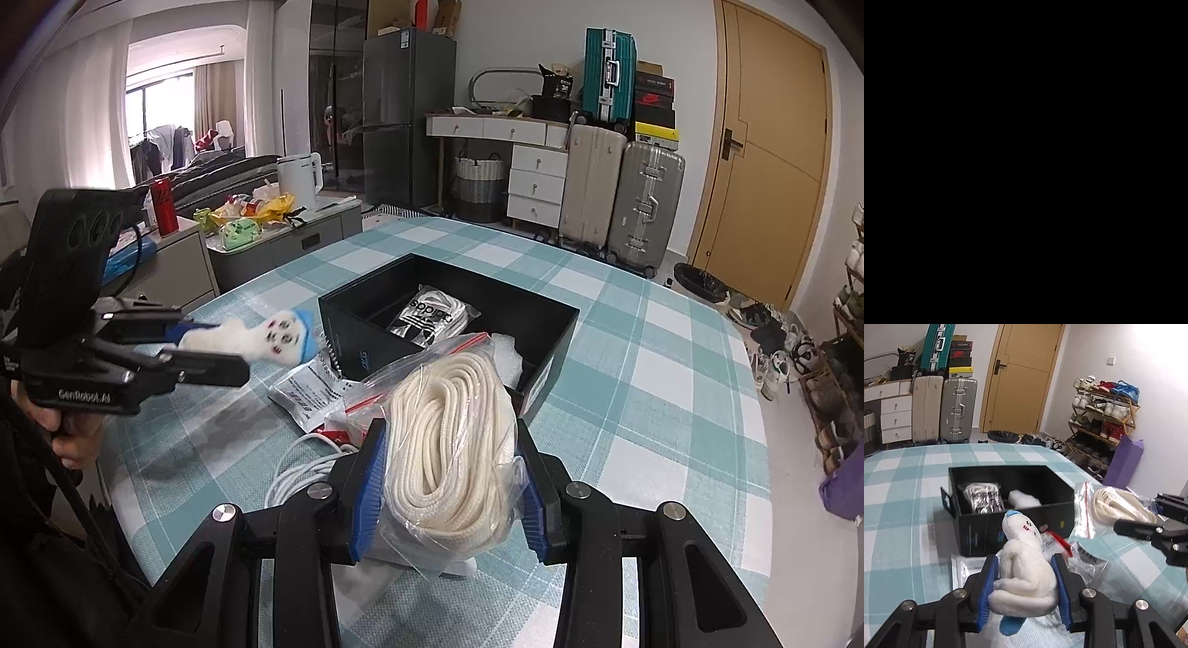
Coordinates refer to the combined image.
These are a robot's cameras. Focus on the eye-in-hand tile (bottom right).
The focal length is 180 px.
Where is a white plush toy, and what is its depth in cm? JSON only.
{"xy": [1023, 567], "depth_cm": 9.6}
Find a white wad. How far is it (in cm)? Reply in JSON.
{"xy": [1025, 501], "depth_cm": 30.5}
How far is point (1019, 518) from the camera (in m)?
0.138
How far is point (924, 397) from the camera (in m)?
1.254
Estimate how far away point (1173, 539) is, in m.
0.127
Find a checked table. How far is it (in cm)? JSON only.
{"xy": [880, 546], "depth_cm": 18.8}
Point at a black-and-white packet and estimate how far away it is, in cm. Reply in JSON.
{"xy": [984, 499], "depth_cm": 25.9}
